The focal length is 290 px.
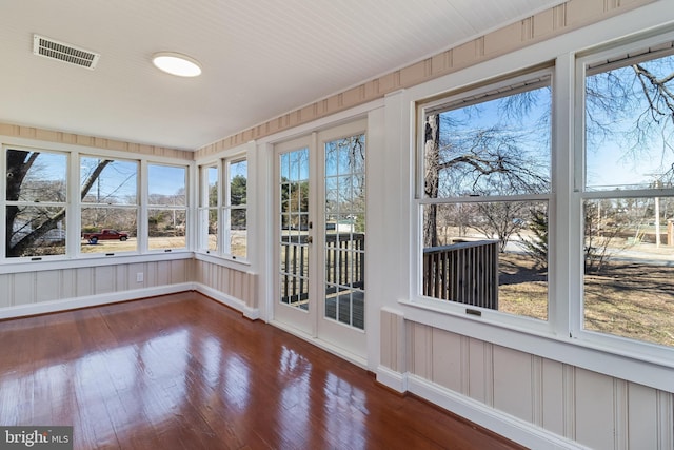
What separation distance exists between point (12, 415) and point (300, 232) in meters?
2.48

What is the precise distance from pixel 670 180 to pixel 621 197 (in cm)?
18

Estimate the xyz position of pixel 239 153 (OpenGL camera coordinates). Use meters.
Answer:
(-1.38, 1.02, -4.17)

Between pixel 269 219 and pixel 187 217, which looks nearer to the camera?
pixel 269 219

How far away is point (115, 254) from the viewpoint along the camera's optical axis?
443cm

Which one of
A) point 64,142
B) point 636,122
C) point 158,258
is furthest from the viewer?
point 158,258

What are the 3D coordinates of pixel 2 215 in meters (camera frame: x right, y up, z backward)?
(-4.15, 0.12, -3.65)

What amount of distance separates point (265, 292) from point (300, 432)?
6.58ft

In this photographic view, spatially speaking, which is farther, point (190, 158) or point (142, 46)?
point (190, 158)

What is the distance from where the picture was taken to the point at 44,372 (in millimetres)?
2432

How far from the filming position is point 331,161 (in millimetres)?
2949

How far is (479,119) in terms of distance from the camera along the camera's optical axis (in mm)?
2021

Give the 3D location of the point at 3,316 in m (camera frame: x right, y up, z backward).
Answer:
(-4.13, -1.14, -3.65)

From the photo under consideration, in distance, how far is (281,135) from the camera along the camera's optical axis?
11.1 ft

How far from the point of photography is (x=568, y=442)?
159 centimetres

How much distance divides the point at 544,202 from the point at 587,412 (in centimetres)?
113

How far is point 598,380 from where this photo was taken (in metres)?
1.50

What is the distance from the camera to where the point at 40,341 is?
3.02m

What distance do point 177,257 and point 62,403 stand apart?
3.16 m

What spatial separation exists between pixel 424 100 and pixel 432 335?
173cm

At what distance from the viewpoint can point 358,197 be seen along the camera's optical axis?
2.70 m

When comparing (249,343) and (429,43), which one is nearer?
(429,43)

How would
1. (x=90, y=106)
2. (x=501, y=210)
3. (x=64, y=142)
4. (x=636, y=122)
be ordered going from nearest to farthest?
(x=636, y=122), (x=501, y=210), (x=90, y=106), (x=64, y=142)
